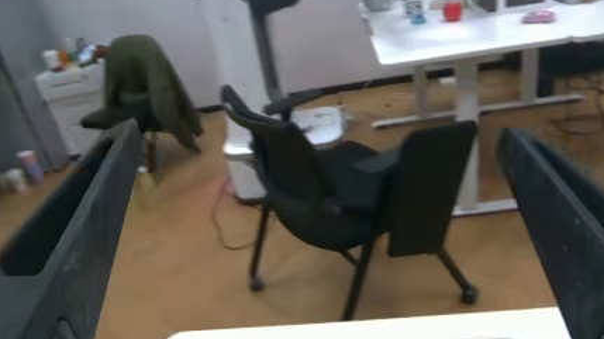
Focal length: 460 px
In camera coordinates, pixel x=444, y=131 has a depth of 1.0 m.
In camera coordinates, pixel x=584, y=159 has a depth of 2.1 m.
In camera coordinates, pixel x=27, y=106 has a depth of 2.8 m.
